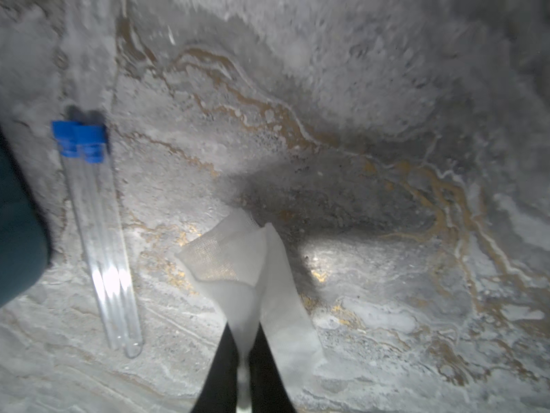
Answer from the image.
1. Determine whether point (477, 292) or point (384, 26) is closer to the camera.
point (384, 26)
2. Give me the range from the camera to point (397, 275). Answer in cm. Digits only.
13.2
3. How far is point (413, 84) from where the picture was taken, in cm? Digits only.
10.9
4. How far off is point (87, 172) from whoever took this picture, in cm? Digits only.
13.9
